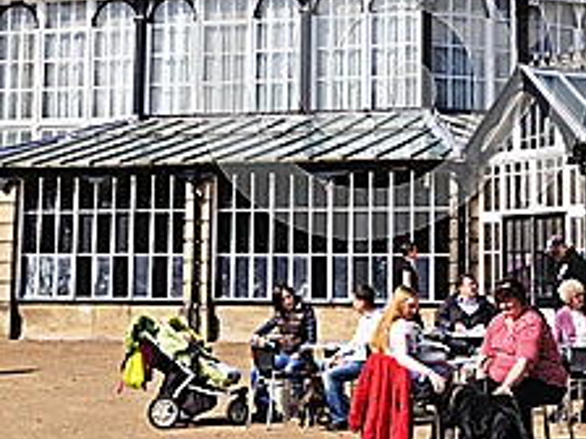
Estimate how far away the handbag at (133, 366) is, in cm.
1404.7
